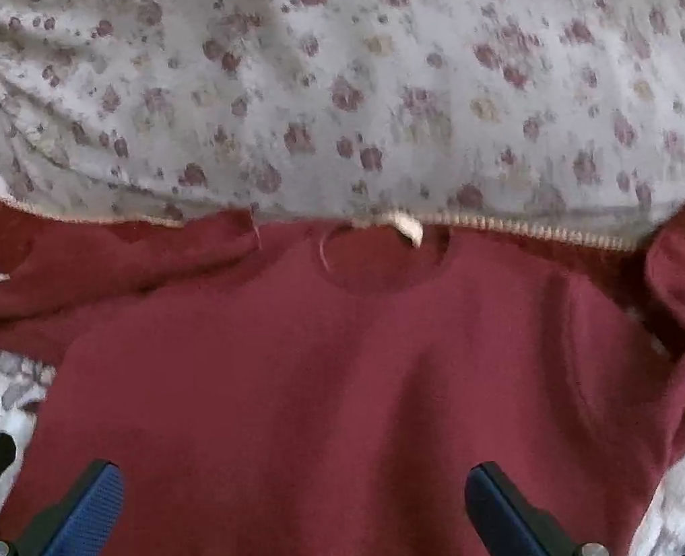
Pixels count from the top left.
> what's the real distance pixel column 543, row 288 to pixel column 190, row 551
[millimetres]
279 millimetres
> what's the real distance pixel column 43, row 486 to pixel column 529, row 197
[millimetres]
426 millimetres
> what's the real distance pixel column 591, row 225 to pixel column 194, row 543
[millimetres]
398 millimetres
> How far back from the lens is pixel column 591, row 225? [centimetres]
34.0 centimetres
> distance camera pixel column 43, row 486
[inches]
6.6 inches
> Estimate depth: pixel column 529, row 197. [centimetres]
34.2 centimetres
